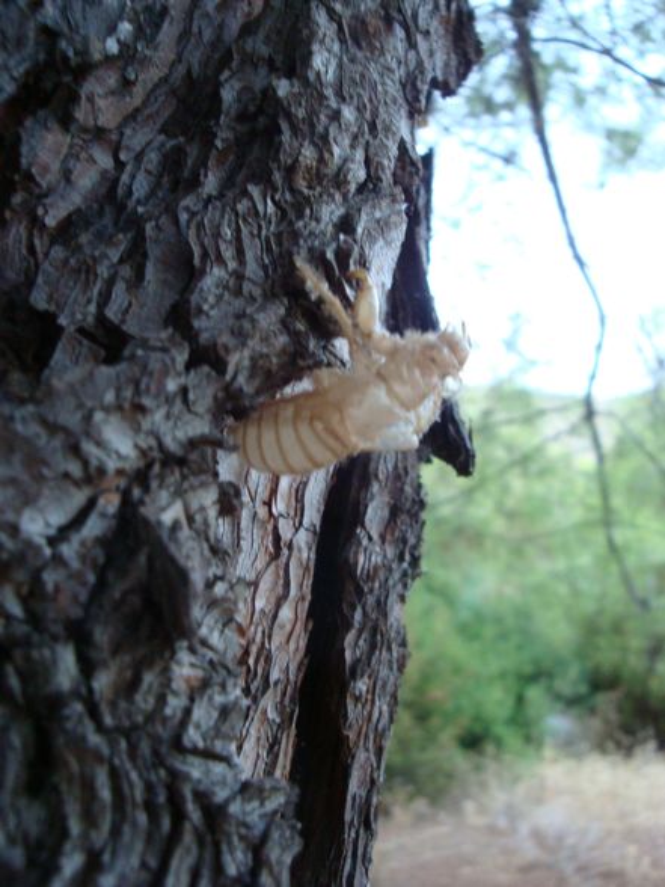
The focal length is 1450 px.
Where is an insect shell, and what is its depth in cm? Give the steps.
Position in the image: (355, 392)
Edge pixels: (246, 462), (448, 329)
Span in pixels = √((448 - 246)² + (462 - 329)²) = 242 px
Actual span ≈ 2.4 cm
Depth = focal length · actual span / span in pixels = 1450 · 2.4 / 242 = 14.4 cm
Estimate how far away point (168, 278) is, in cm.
14.1
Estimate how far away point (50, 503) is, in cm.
12.4
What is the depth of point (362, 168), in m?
0.154
